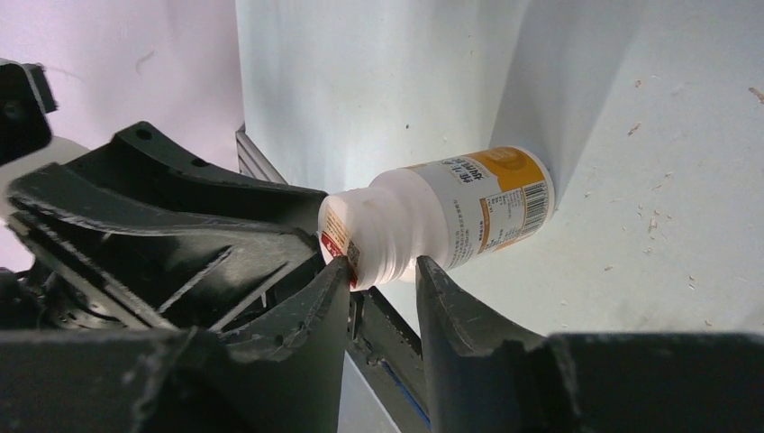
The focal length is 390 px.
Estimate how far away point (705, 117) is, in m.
0.133
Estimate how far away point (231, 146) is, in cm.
65.9
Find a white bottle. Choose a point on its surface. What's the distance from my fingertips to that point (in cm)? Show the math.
Where the fingertips would meet: pixel (383, 262), depth ~ 14.9 cm
White bottle: pixel (450, 209), depth ~ 15.3 cm
Forward = object depth - fingertip depth = 15.3 - 14.9 = 0.4 cm
Right of the fingertips ~ 2.6 cm
Down from the fingertips ~ -2.0 cm
Total distance = sqrt(forward**2 + right**2 + down**2) = sqrt(0.4**2 + 2.6**2 + (-2.0)**2) = 3.3 cm
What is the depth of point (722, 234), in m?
0.138
